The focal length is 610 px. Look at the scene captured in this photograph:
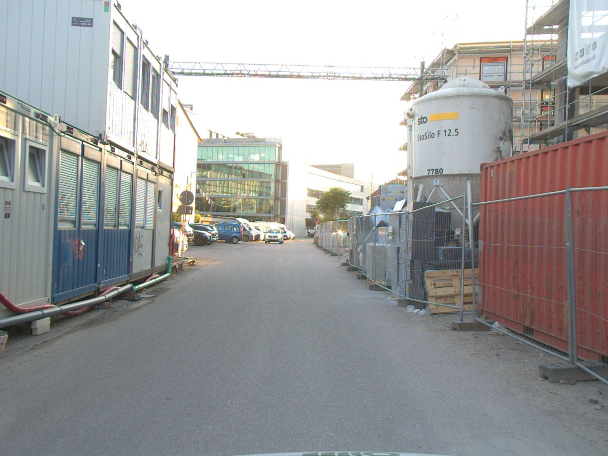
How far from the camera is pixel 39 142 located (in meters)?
8.92

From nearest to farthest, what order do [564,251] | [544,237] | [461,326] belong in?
[564,251] < [544,237] < [461,326]

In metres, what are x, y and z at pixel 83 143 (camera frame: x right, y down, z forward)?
(-3.81, -1.39, 10.71)

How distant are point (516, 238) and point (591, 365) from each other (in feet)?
8.12

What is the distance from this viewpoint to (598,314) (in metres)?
6.04

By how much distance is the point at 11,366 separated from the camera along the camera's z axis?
24.4ft

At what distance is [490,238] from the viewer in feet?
33.7

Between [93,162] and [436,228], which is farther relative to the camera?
[436,228]

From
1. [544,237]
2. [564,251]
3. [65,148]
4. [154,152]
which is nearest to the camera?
[564,251]

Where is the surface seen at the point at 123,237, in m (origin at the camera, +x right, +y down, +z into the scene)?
(-3.99, 0.21, 13.69)

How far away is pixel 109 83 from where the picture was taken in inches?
493

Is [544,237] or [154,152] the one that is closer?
[544,237]

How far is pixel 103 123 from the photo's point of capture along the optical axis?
1197 centimetres

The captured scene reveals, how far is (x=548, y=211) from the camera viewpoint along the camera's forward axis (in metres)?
8.23

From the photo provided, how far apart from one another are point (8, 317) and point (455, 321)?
760cm

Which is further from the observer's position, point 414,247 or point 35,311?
point 414,247

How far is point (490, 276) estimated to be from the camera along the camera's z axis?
10217mm

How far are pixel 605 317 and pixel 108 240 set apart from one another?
9.30m

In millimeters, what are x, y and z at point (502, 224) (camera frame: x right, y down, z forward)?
(3205, -57, 9819)

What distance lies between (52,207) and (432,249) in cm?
736

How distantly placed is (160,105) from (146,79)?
1511 mm

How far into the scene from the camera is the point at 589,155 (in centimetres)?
718

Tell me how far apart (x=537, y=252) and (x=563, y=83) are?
15764 mm
